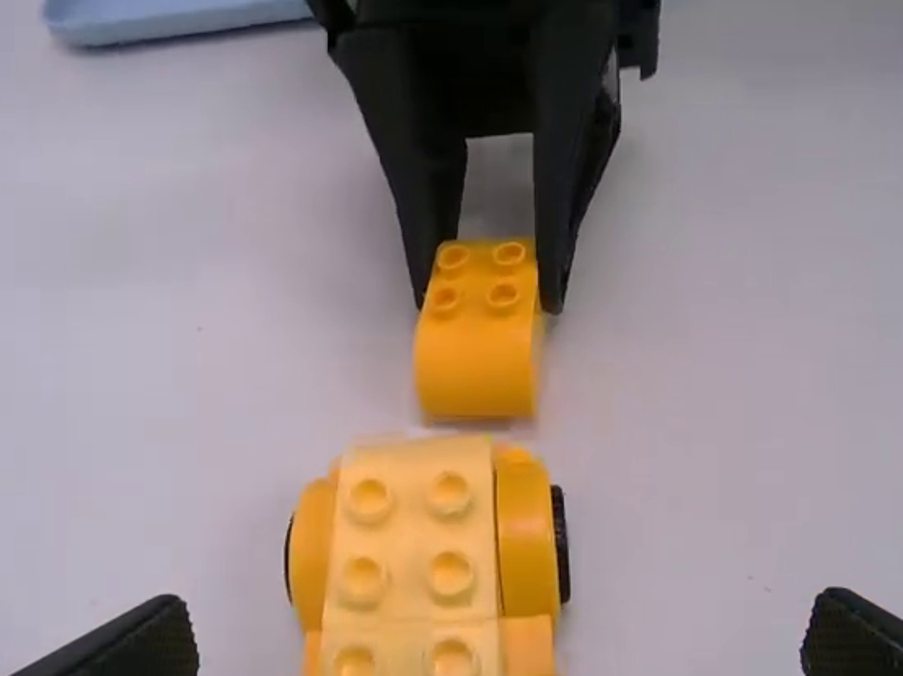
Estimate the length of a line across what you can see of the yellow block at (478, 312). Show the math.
Real size: about 5.3 cm
Edge pixels: (478, 241), (478, 416)
Size in pixels = 416 - 241 = 175 px
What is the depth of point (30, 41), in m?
0.362
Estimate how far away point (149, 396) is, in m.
0.201
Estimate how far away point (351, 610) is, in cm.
11.5
